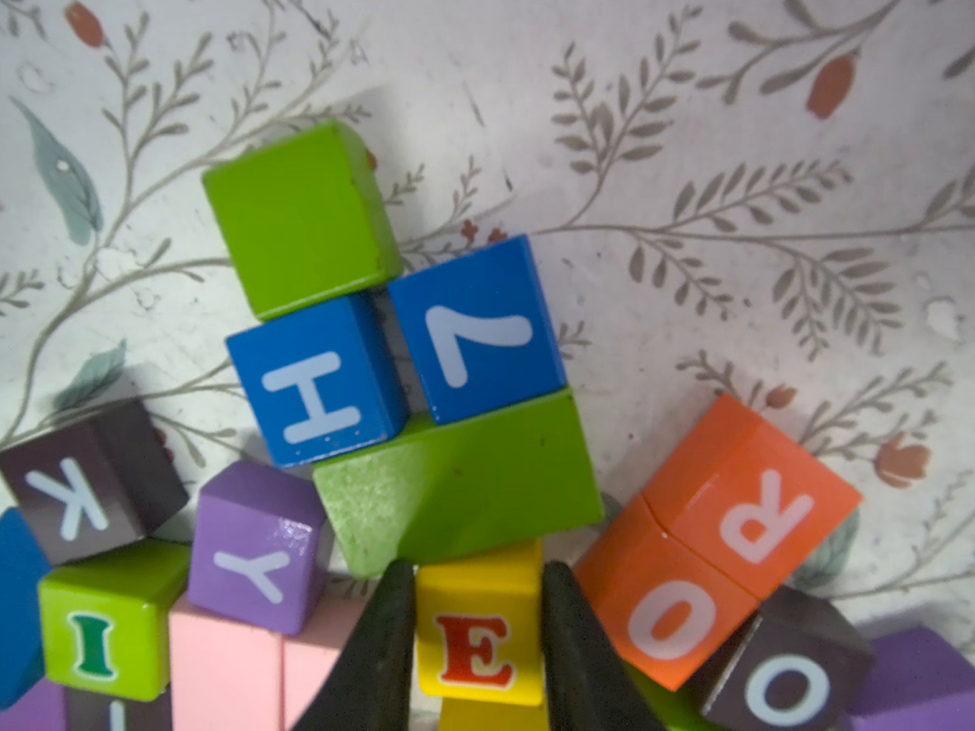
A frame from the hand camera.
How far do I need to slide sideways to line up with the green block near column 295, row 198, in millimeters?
Left by 36 mm.
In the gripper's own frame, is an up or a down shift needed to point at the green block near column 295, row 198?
Up.
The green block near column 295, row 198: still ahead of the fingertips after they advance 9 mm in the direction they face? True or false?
True.
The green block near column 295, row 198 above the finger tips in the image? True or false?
True.
